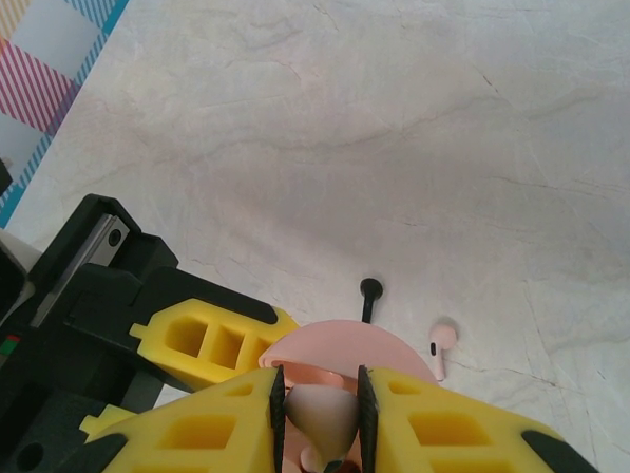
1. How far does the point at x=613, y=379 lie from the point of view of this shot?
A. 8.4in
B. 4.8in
A
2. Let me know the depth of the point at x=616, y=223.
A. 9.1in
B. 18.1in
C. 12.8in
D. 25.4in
A
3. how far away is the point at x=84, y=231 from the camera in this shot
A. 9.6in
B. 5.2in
B
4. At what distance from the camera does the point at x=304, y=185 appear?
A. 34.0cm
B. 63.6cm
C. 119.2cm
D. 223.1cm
A
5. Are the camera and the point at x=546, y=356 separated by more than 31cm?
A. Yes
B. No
B
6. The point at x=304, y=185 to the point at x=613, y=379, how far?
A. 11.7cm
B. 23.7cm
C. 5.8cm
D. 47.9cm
B
